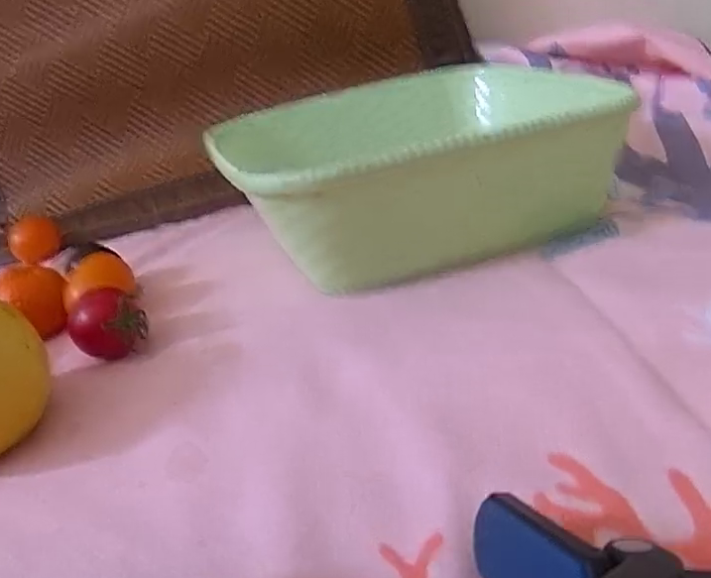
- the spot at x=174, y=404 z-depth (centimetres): 23.6
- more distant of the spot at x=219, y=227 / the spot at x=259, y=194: spot at x=219, y=227
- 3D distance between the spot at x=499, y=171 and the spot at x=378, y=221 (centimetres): 4.9
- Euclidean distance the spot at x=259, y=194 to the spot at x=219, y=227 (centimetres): 14.5
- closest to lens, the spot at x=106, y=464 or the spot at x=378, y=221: spot at x=106, y=464
